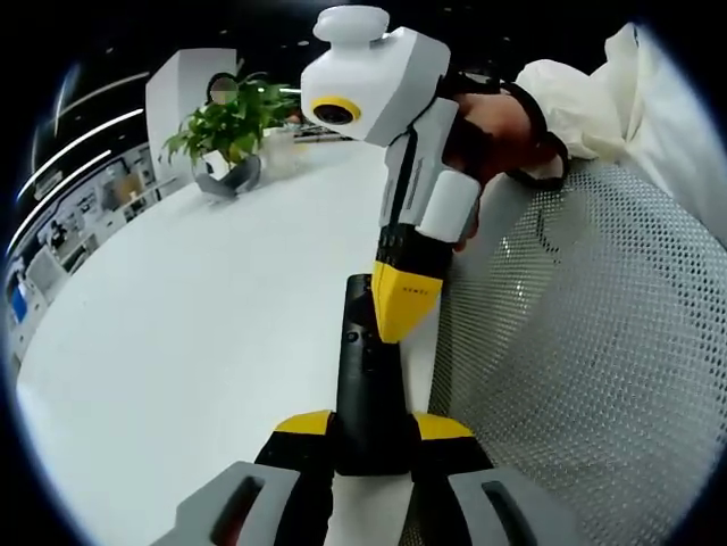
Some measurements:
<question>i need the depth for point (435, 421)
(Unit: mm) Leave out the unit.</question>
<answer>90</answer>
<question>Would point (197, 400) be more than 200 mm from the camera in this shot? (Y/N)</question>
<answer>N</answer>
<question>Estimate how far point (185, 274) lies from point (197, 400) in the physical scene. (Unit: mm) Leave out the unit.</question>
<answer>188</answer>
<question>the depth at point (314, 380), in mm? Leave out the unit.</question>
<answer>142</answer>
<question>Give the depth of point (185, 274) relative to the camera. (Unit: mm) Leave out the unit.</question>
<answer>232</answer>
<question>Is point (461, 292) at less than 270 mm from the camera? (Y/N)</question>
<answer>Y</answer>
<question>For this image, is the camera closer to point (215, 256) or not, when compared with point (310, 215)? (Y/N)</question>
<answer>Y</answer>
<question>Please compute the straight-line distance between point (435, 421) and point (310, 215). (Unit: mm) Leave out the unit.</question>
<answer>320</answer>
